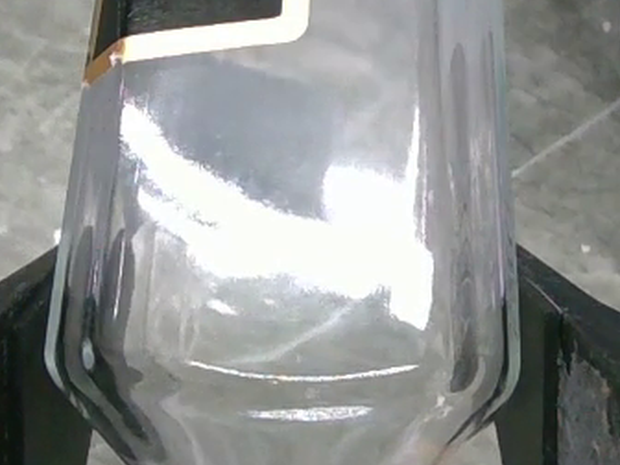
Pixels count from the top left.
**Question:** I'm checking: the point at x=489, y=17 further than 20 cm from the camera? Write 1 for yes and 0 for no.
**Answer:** 0

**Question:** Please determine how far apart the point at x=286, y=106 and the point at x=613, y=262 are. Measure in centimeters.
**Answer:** 31.4 cm.

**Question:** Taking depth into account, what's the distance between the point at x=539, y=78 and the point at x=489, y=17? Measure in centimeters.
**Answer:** 27.6 cm.

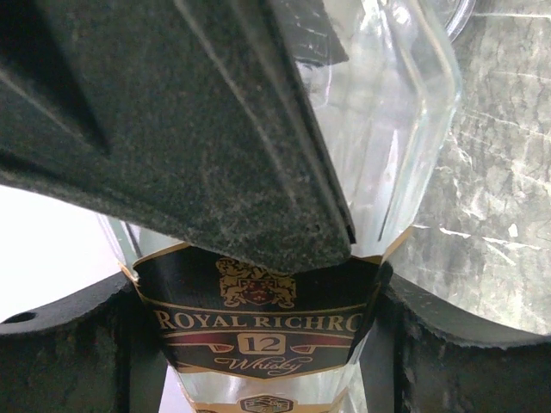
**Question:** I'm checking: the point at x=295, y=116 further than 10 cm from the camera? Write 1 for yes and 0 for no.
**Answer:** 0

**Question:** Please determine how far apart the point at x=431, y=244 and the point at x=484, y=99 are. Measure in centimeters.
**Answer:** 12.6 cm.

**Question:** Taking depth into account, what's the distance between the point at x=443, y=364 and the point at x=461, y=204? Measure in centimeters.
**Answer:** 26.1 cm.

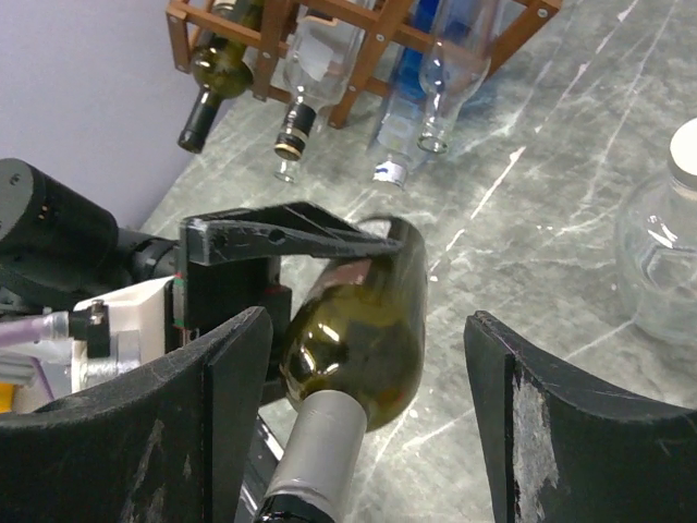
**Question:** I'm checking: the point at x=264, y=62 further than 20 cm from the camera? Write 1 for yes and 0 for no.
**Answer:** 1

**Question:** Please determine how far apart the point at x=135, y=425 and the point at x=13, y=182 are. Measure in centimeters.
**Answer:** 24.7 cm.

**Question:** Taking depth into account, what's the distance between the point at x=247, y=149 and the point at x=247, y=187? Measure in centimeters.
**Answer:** 7.2 cm.

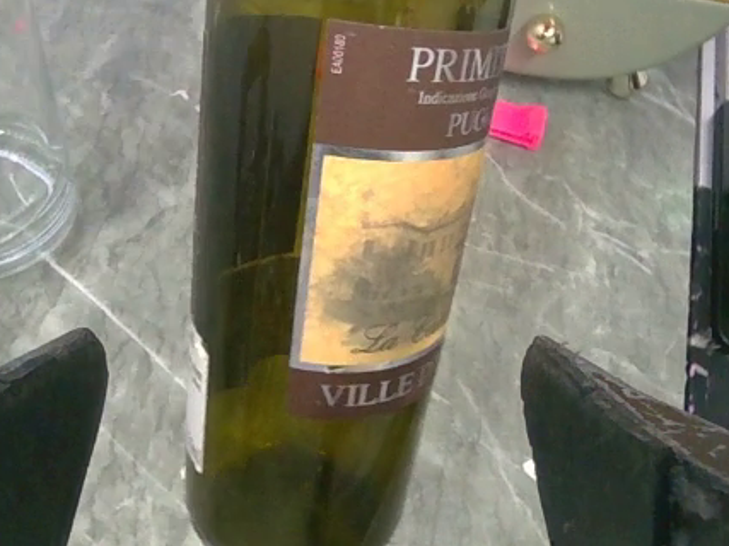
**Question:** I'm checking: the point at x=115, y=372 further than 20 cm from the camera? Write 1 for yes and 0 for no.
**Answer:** 1

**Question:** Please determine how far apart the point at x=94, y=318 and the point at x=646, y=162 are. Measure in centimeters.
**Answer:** 34.5 cm.

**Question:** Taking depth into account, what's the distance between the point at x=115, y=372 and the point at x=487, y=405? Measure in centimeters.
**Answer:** 17.9 cm.

